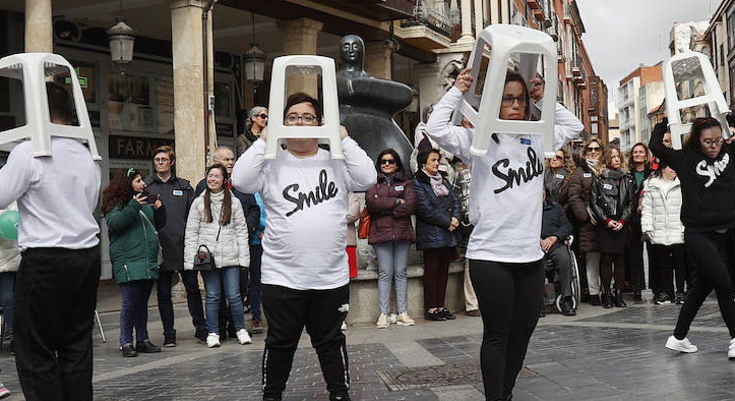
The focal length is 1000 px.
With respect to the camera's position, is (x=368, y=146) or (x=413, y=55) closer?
(x=368, y=146)

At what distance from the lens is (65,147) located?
5776mm

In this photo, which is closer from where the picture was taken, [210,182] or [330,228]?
[330,228]

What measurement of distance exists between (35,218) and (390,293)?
622cm

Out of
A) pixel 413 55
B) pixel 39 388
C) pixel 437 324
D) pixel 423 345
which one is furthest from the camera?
pixel 413 55

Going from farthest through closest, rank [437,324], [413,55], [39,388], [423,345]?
[413,55] > [437,324] > [423,345] > [39,388]

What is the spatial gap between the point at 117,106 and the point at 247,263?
40.5 ft

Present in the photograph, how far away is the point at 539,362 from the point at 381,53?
16836mm

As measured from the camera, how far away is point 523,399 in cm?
630

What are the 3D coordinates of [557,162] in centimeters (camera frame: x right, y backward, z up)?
(259, -1347, 52)

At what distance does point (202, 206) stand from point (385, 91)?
3.30 meters

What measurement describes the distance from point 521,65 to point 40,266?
9.35ft

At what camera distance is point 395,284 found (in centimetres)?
1130

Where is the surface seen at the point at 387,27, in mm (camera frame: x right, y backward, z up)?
(503, -24232, 4177)

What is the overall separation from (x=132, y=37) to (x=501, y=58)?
13.1 meters

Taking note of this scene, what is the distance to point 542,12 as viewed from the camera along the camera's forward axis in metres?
49.2

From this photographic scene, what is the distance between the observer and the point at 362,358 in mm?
8563

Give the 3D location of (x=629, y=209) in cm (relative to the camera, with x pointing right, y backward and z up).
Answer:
(319, -1202, -11)

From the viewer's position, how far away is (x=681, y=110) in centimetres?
732

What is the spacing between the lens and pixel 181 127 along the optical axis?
18722 mm

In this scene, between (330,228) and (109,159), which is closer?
(330,228)

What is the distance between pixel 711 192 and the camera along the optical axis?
729 cm

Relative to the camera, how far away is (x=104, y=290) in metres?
18.3
